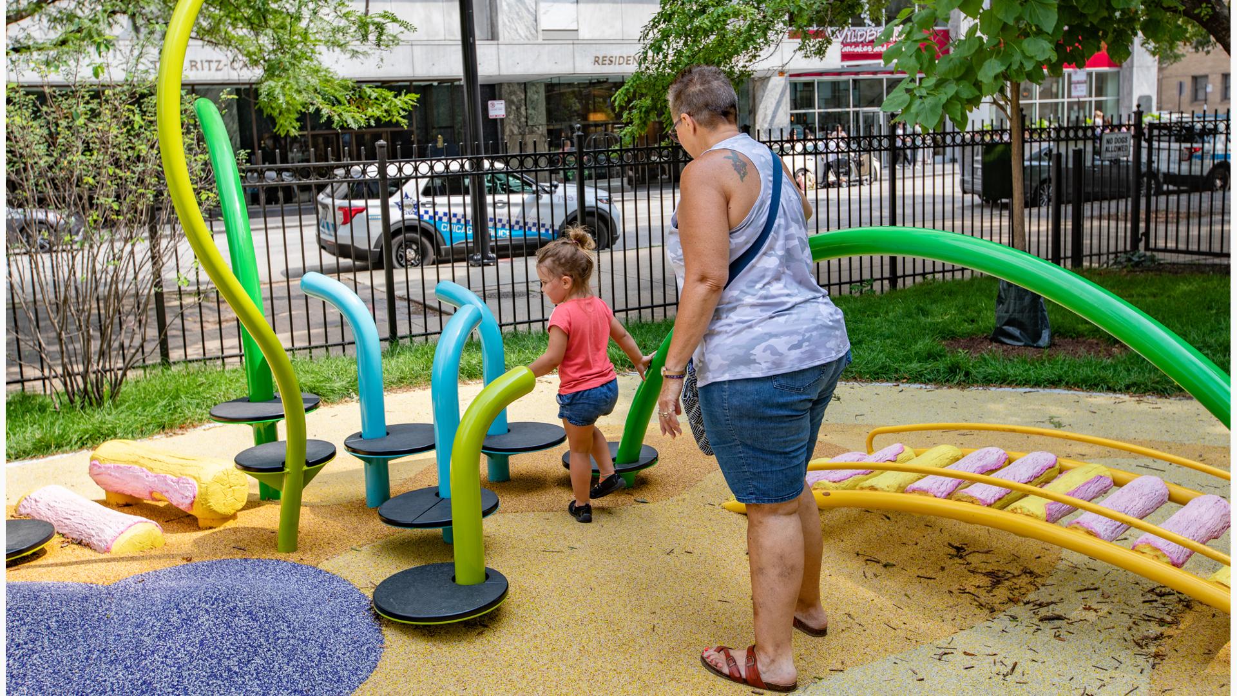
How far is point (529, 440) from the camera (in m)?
4.578
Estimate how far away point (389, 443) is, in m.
4.238
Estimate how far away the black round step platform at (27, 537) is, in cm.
395.1
